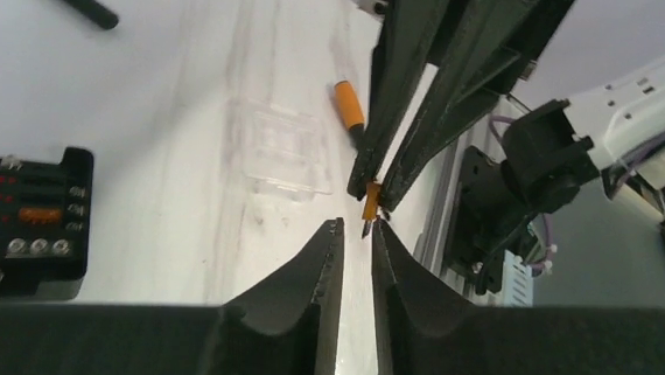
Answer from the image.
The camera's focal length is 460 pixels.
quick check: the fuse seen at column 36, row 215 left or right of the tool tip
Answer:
left
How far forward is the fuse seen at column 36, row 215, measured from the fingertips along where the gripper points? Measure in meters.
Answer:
0.058
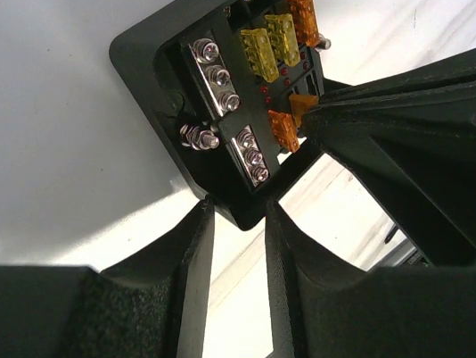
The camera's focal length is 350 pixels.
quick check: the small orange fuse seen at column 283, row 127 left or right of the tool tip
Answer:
right
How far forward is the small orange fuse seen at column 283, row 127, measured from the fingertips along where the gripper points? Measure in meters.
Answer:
0.020
